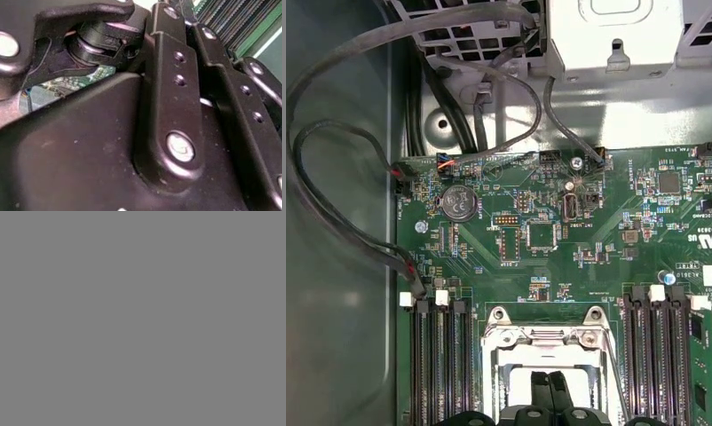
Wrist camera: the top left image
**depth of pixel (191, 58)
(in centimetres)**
The depth is 9.3 cm.

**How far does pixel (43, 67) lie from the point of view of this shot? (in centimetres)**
Depth: 9.6 cm.

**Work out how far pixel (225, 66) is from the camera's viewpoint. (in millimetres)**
Roughly 98 mm from the viewpoint.

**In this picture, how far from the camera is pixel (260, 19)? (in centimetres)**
Close to 21.0 cm.

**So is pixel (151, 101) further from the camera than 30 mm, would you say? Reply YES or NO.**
YES.

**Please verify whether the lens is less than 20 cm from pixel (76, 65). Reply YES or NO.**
YES.

